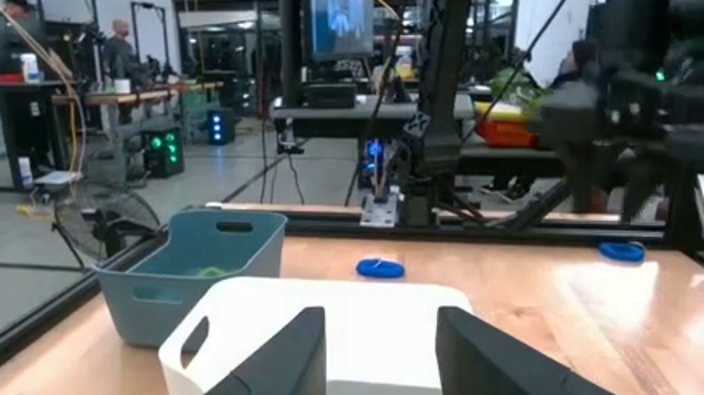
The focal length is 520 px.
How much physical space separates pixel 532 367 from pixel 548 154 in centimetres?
111.1

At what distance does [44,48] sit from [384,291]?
13.015 ft

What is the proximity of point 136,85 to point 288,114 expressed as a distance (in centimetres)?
382.6

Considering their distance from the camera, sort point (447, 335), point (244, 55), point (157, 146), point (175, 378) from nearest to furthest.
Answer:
point (447, 335) → point (175, 378) → point (157, 146) → point (244, 55)

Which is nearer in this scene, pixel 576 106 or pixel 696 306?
pixel 576 106

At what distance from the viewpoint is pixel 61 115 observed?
3.891 metres

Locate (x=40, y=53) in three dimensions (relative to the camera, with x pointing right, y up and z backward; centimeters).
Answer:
(-215.0, 99.4, -352.9)

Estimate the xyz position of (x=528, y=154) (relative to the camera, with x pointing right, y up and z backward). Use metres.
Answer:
(0.370, 0.089, -1.117)

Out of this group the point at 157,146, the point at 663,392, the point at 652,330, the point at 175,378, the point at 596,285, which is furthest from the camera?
the point at 157,146

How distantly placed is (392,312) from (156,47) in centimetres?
516.9

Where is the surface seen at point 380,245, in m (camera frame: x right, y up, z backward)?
(0.039, -0.069, -0.736)

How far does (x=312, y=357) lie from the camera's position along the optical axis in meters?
0.081

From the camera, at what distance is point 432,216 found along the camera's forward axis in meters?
0.783

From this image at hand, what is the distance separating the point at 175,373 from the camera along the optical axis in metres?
0.289

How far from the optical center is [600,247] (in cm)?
71.5

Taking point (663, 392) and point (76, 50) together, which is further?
point (76, 50)

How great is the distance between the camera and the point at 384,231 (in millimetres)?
764

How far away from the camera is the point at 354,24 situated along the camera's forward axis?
4.477 ft

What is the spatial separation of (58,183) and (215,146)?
1926 mm

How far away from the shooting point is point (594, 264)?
0.671 metres

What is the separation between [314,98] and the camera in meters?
1.236

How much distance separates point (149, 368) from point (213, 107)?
4.851m
